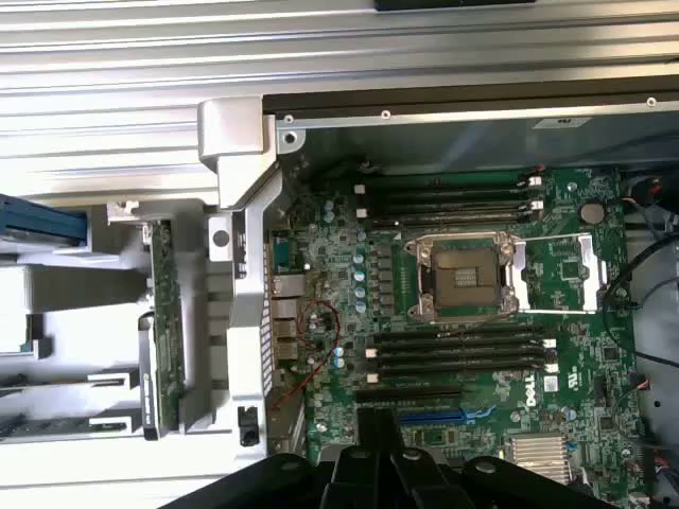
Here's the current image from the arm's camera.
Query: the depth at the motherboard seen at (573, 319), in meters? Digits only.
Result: 0.357
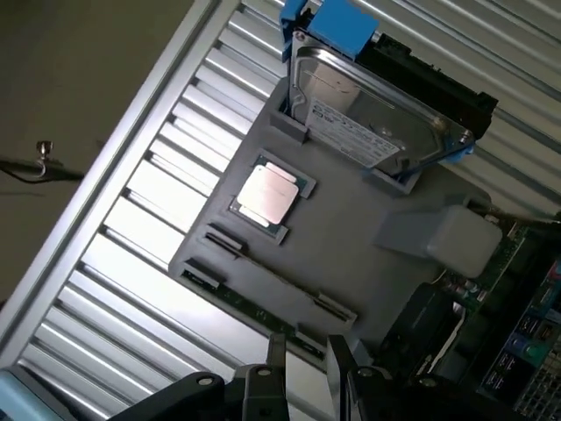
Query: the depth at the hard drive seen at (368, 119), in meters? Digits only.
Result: 0.194
